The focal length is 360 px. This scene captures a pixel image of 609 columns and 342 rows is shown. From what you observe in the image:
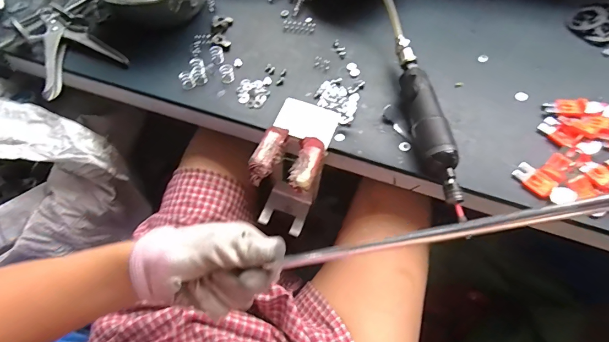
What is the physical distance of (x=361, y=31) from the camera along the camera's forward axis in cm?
53.7

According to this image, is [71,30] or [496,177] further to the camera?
[71,30]

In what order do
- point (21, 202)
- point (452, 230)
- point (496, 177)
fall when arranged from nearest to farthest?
point (452, 230) → point (496, 177) → point (21, 202)

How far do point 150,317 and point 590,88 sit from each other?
65.2 centimetres

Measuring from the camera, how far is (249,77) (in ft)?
1.643

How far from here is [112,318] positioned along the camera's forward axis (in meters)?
0.428

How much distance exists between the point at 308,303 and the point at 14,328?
0.320 metres

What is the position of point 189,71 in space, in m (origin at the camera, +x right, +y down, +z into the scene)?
(-0.157, -0.136, 0.487)

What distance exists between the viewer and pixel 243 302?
0.296m

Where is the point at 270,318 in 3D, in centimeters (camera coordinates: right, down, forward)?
(-4.3, 18.3, 45.1)

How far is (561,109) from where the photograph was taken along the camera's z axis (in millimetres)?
486

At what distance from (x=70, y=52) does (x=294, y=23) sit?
32.4 cm

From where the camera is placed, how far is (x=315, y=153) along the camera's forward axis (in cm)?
41.8

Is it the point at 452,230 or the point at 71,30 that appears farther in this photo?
the point at 71,30

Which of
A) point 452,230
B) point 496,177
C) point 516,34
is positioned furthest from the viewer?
point 516,34

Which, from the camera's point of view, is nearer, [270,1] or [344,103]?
[344,103]

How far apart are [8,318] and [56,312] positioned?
0.037 meters

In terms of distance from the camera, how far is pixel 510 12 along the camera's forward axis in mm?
583

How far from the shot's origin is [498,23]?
1.883ft

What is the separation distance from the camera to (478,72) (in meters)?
0.525

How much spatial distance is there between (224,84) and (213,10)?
0.144 m

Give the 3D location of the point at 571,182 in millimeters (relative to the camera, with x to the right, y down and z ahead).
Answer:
(309, 14, 433)

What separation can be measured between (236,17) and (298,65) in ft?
0.443
